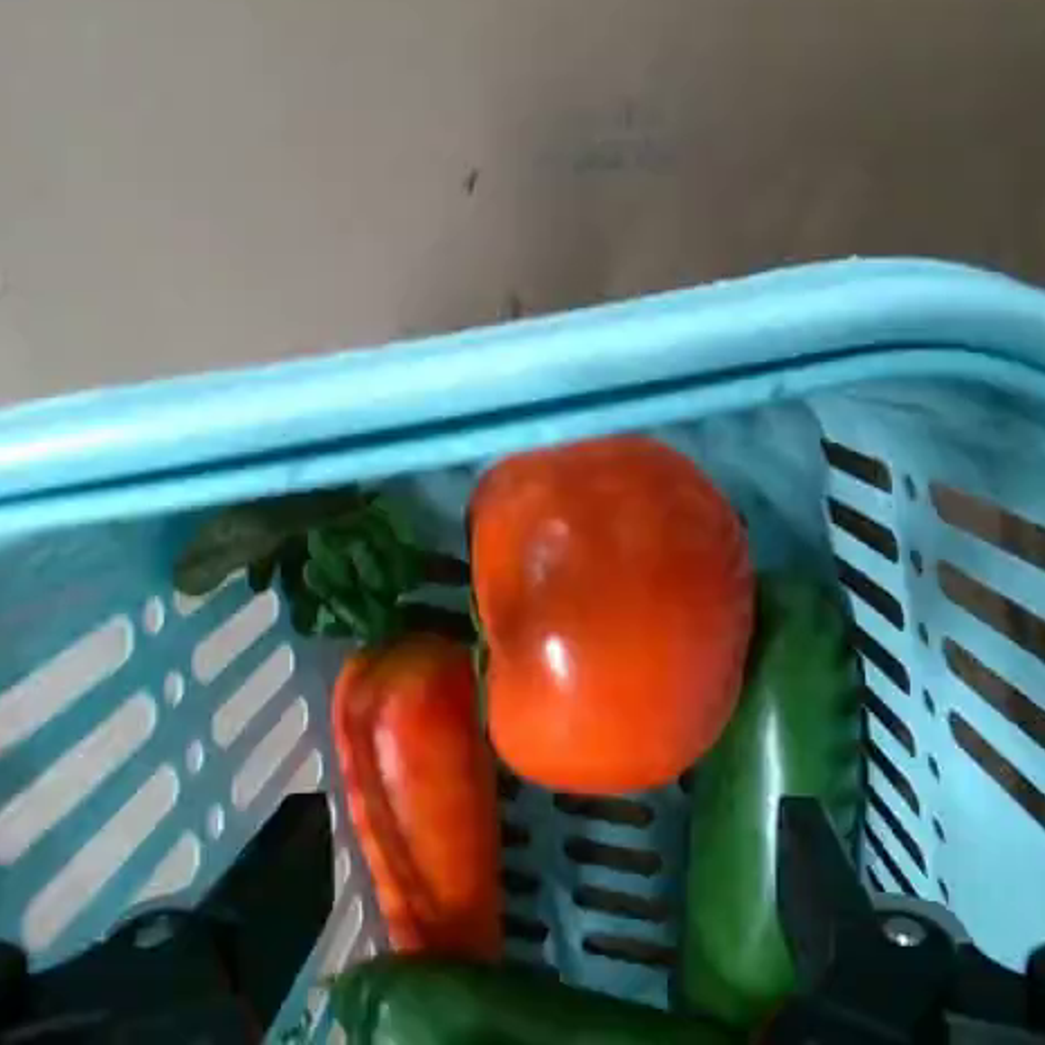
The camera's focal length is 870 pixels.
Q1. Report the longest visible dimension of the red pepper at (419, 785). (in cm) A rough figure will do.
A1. It's about 9 cm long.

